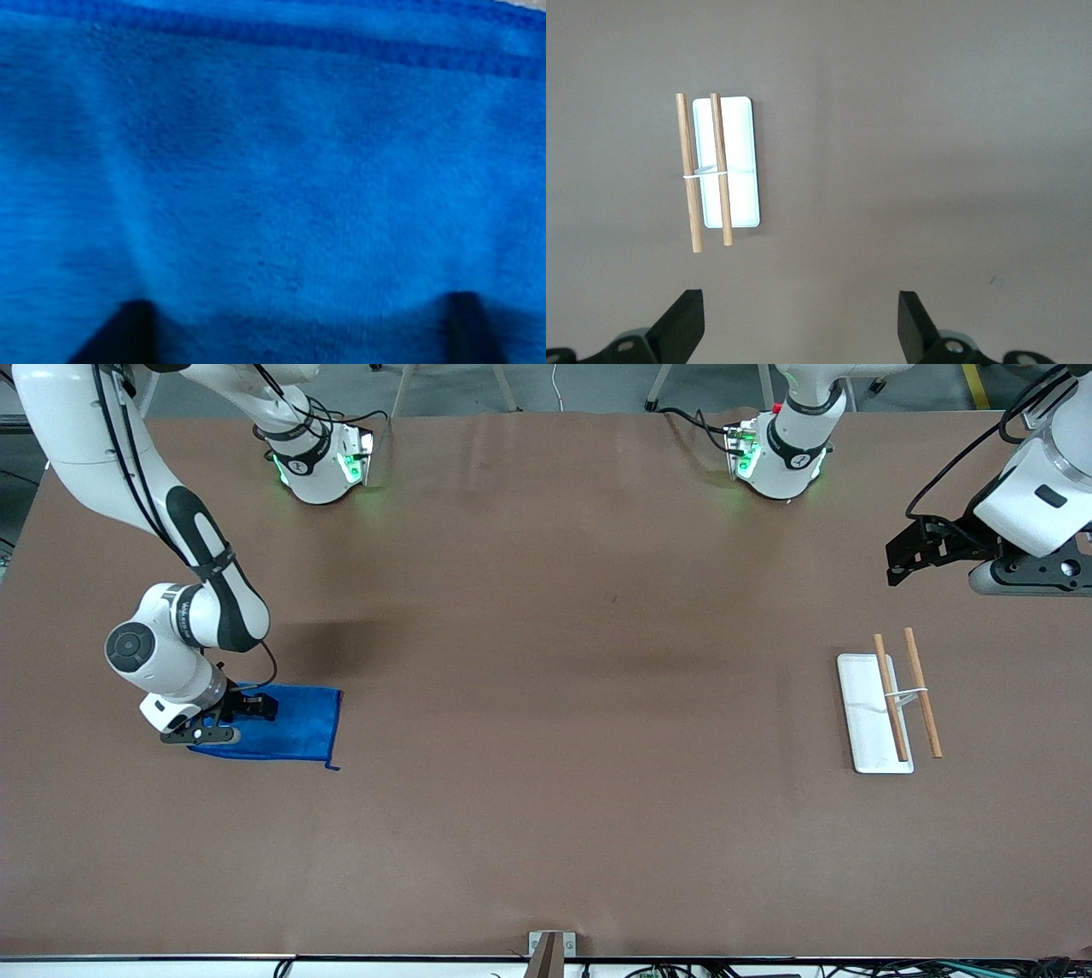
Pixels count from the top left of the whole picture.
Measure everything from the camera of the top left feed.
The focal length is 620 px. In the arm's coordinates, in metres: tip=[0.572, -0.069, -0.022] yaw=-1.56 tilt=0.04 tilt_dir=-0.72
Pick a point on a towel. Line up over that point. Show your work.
Towel: at (304, 153)
Spot straight below the gripper: (299, 315)
Offset right in the picture ≈ 0.003 m
Offset up in the picture ≈ 0.048 m
Picture right, in the arm's axes = (cos(yaw), sin(yaw)) = (cos(-1.56), sin(-1.56)) = (0.011, -1.000)
Picture up, in the arm's axes = (-sin(yaw), cos(yaw)) = (1.000, 0.011)
Move = offset right * picture right + offset up * picture up = 0.003 * (0.011, -1.000) + 0.048 * (1.000, 0.011) = (0.048, -0.002) m
Goal = tip + move = (0.572, -0.069) + (0.048, -0.002) = (0.620, -0.071) m
Length of the move = sqrt(0.048^2 + (-0.002)^2) = 0.048 m
Lined up before moving (within 0.02 m)? 0.048 >= 0.02, so no
